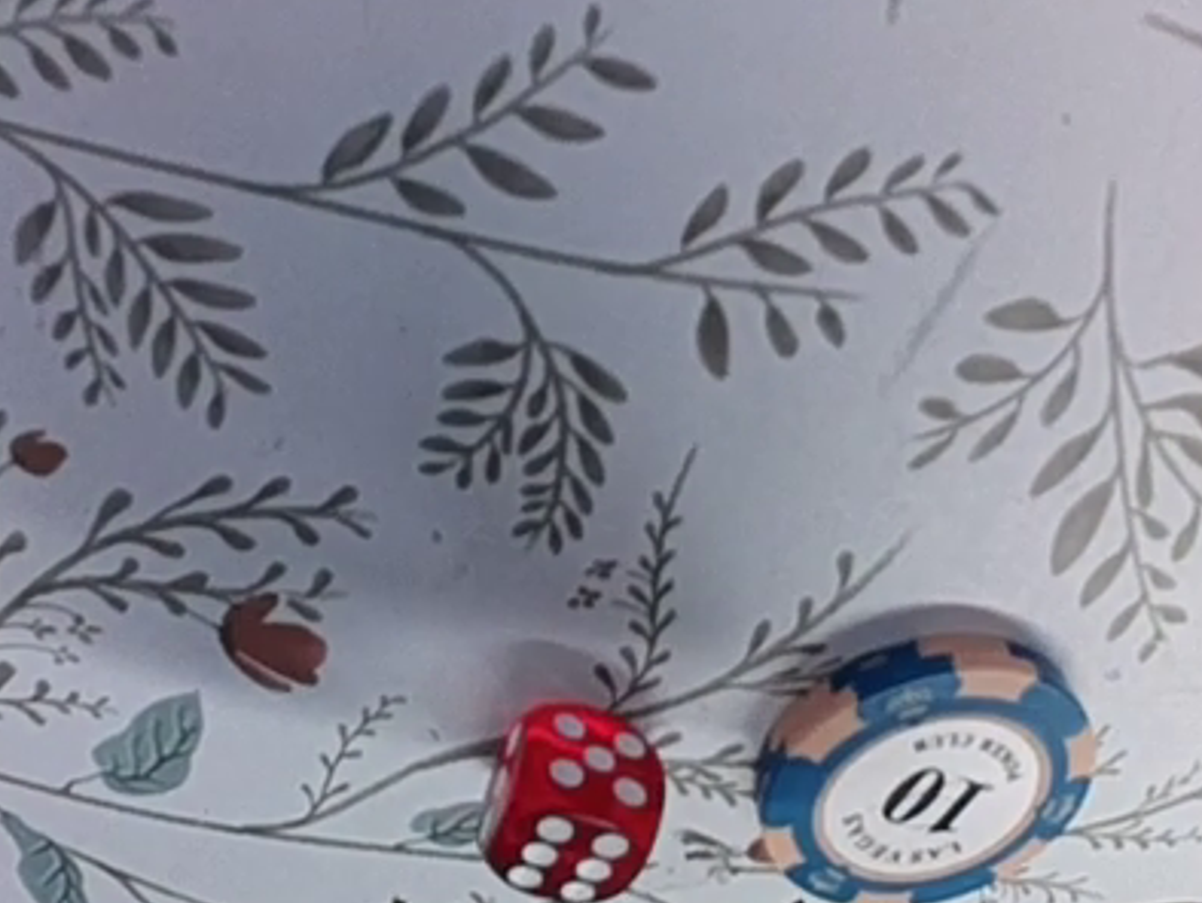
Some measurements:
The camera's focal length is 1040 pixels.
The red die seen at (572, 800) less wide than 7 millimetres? no
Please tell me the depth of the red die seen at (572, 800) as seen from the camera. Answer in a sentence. The scene depth at the red die seen at (572, 800) is 103 millimetres.
